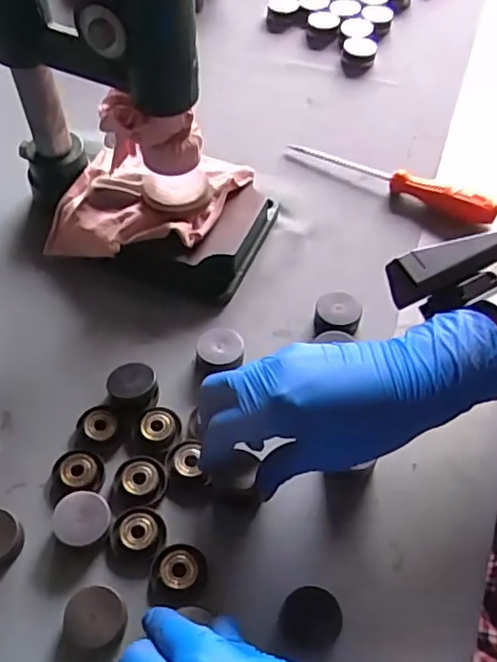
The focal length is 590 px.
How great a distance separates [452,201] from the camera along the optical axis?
0.507m

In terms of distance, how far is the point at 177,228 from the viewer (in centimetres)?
44.0

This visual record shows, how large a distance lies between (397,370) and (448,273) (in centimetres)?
7.6

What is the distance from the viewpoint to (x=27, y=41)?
408mm

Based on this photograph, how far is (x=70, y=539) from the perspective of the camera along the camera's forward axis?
1.071 ft

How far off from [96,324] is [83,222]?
0.082 metres

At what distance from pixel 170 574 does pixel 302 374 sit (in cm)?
13.7

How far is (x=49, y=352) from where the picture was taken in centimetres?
42.3

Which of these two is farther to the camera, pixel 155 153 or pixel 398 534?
pixel 155 153

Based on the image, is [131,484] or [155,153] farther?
[155,153]

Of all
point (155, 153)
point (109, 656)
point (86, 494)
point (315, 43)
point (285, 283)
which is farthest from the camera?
point (315, 43)

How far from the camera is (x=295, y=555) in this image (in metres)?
0.341

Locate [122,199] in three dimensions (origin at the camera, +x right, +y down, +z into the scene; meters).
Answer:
(-0.097, -0.100, 0.468)

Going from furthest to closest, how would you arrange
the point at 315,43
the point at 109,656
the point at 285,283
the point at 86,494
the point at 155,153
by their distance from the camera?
the point at 315,43, the point at 285,283, the point at 155,153, the point at 86,494, the point at 109,656

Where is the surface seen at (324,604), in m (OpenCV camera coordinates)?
(0.042, 0.150, 0.311)

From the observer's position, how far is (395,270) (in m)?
0.363

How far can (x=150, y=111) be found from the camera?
40.5cm

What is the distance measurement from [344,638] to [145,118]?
0.342m

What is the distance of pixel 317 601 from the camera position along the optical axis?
1.023 ft

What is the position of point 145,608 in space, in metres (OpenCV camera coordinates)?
(-0.058, 0.155, 0.315)

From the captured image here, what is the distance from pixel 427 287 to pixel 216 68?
372 mm

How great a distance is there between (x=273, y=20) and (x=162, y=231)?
1.251 feet
